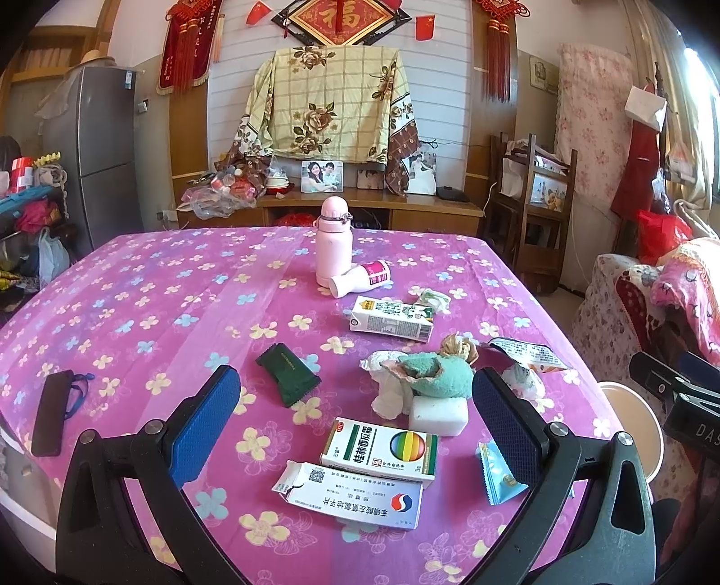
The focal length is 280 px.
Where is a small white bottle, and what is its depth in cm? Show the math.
Location: (366, 277)
Opposite edges: (329, 286), (390, 271)
Apparent size = √((390 - 329)² + (286 - 271)²) = 63 px
Actual size ≈ 11.5 cm
Distance from the camera = focal length · actual size / apparent size = 280 · 11.5 / 63 = 51.1 cm
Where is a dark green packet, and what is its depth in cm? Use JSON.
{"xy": [296, 380], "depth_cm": 29.8}
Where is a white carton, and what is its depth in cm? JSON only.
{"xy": [351, 496], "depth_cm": 18.8}
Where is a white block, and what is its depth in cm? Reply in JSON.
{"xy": [443, 417], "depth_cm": 24.1}
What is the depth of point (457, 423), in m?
0.242
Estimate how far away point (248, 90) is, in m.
1.323
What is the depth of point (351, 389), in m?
0.319
